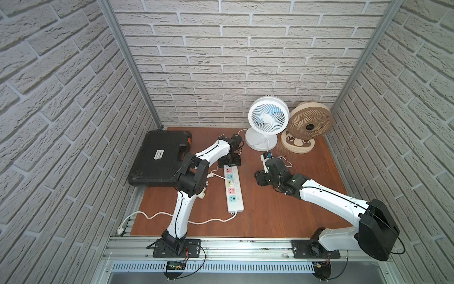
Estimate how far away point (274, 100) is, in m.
0.86
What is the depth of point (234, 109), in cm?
115.7
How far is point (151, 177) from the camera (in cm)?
89.4
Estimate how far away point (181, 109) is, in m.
1.16
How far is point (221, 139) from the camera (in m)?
0.75
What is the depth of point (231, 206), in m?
0.85
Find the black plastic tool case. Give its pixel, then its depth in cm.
(161, 155), 98.2 cm
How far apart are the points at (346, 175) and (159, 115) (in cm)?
126.4
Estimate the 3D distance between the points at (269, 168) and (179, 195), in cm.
34.1
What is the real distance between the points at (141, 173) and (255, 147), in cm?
66.8
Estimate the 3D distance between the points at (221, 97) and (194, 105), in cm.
19.5
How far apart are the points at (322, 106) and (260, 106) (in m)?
0.33
